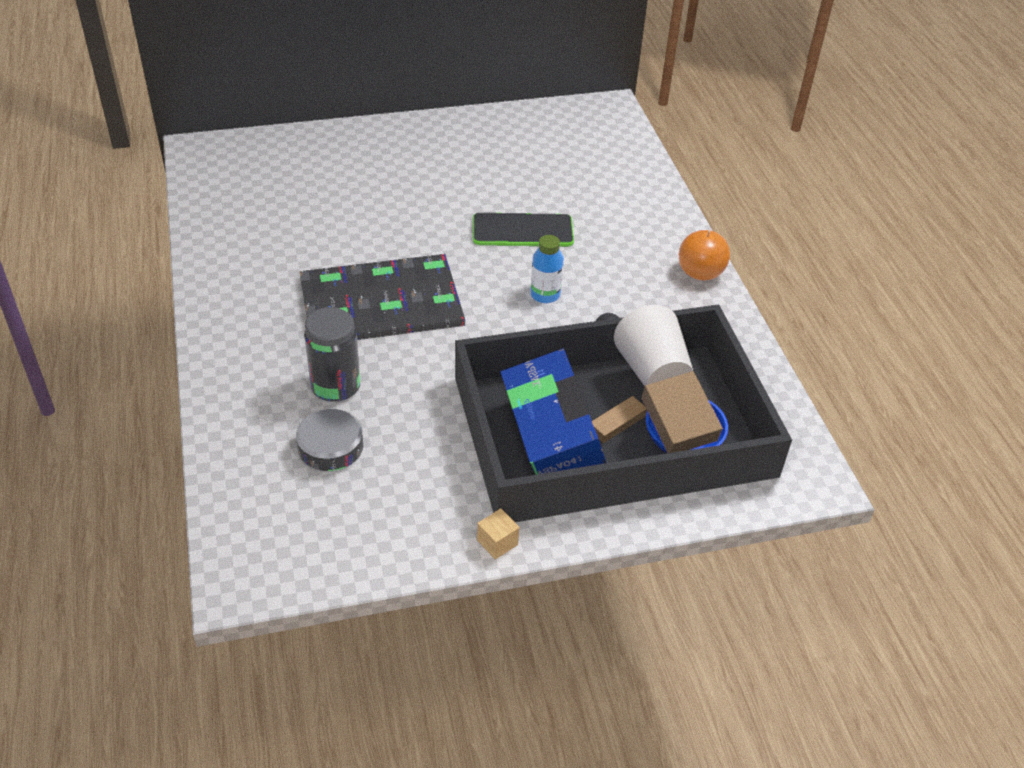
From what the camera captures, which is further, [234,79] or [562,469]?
[234,79]

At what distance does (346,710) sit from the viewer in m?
1.911

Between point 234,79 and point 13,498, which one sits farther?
point 13,498

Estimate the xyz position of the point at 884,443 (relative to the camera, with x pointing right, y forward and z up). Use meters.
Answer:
(0.779, 2.379, -0.124)

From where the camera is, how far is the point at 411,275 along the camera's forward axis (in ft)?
5.644

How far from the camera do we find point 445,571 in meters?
1.364

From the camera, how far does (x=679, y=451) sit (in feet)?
4.760

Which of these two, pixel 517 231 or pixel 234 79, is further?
pixel 234 79

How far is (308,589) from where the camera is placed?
1339 millimetres

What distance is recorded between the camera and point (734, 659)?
2007 mm

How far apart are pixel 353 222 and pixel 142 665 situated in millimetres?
844

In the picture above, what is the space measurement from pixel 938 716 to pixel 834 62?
85.71 inches

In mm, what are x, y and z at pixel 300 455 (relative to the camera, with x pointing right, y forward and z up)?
(-273, 1466, -92)

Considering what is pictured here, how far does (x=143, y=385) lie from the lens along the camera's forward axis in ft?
7.914

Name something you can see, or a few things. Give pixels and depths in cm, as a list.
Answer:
- can [329,440]: 145.5 cm
- jar [332,354]: 147.8 cm

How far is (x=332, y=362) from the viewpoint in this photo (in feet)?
4.883

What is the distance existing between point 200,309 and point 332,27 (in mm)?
563

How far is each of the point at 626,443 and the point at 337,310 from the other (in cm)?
42.1
